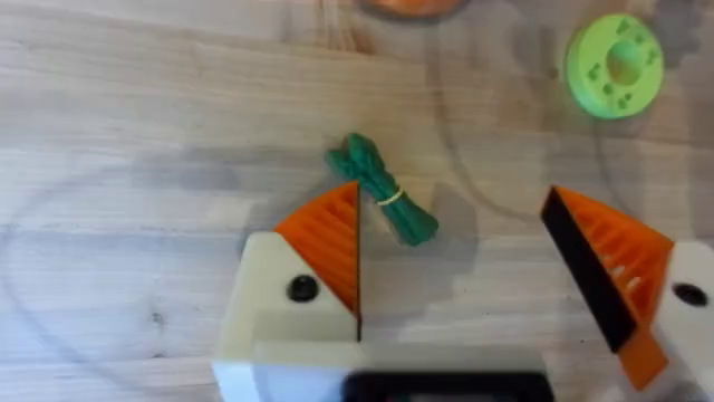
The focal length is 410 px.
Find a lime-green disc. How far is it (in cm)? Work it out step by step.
Position in the image: (614, 59)
Edge pixels: (566, 66), (663, 66)
Span in pixels = 663 - 566 = 97 px
Actual span: about 9.0 cm
Distance from the camera = focal length * actual span / span in pixels = 410 * 9.0 / 97 = 38.0 cm
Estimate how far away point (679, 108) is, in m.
0.393
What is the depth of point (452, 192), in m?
0.326
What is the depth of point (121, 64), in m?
0.270
